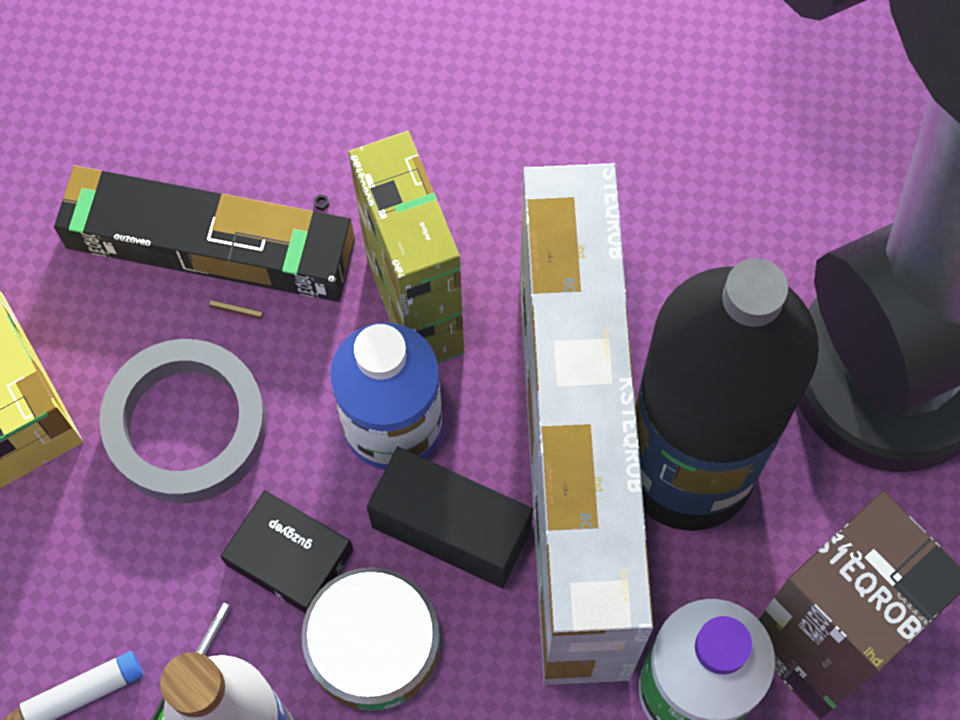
How far is it from the bottle @ (720, 390) over to the box @ (857, 604)?
a: 14.3 cm b: 30.1 cm
a: 14.3 cm
Quick one: depth of point (649, 391)?
a: 61.6 cm b: 233.2 cm c: 149.6 cm d: 96.0 cm
d: 96.0 cm
What's the distance from my viewpoint to the bottle @ (720, 390)?
a: 89.2 cm b: 43.6 cm c: 182.7 cm
a: 89.2 cm
Please tell me the depth of the box @ (857, 604) as seen from the camera.
a: 92.7 cm b: 54.4 cm
a: 92.7 cm
What depth does the camera see point (760, 589) at?
a: 185.8 cm b: 310.9 cm c: 111.0 cm
c: 111.0 cm
Estimate, in the real 3D scene, the distance from point (90, 365) to point (869, 185).
a: 34.0 cm b: 21.0 cm c: 55.0 cm d: 13.0 cm
c: 55.0 cm
